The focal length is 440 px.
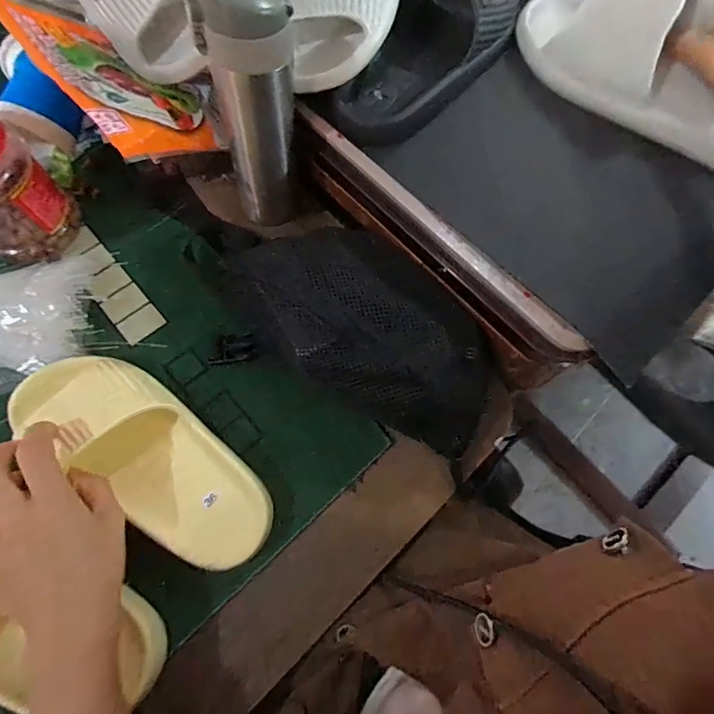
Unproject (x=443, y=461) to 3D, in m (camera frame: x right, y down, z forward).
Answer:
(0.079, 0.092, 0.393)

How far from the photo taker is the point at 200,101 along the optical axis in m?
0.410

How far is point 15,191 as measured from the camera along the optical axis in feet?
1.350

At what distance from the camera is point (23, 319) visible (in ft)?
1.324

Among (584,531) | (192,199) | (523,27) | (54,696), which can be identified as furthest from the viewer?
(584,531)

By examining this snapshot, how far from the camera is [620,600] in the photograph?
223 millimetres

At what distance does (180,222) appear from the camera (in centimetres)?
50.4

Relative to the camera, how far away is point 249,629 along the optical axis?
36.4 cm

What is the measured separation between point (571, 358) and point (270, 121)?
12.87 inches

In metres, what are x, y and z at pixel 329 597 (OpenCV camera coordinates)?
(-0.021, 0.198, 0.377)

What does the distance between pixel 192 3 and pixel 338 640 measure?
0.482 m

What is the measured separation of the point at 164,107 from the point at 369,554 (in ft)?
1.385

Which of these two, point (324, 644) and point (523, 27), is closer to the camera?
point (324, 644)

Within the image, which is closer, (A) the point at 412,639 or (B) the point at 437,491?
(A) the point at 412,639

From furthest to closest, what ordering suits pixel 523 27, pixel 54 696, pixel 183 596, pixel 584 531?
pixel 584 531 > pixel 523 27 > pixel 183 596 > pixel 54 696

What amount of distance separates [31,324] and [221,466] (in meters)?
0.217

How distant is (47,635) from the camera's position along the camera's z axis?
29.5 centimetres

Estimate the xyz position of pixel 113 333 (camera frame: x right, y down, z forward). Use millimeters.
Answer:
(-236, -24, 441)

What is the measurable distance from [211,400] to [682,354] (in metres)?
0.698

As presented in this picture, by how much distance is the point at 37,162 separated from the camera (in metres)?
0.437

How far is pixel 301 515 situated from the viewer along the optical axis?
0.390 meters

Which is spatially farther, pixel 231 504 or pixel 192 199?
pixel 192 199

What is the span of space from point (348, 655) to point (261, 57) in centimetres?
46.3
